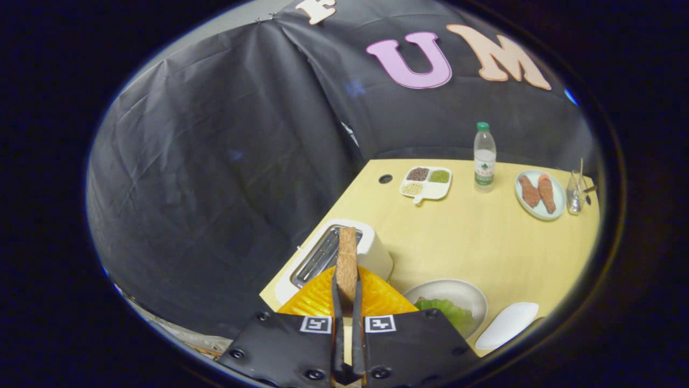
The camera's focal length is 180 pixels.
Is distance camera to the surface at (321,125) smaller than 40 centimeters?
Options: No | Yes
No
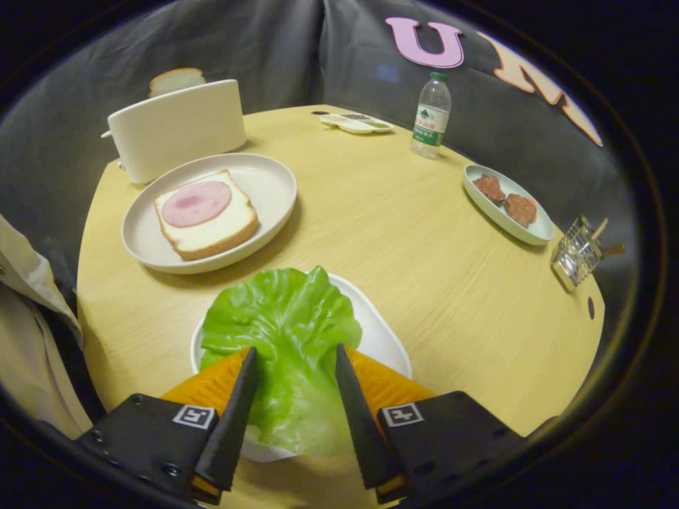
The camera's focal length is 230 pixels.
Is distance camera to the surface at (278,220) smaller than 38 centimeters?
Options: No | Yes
Yes
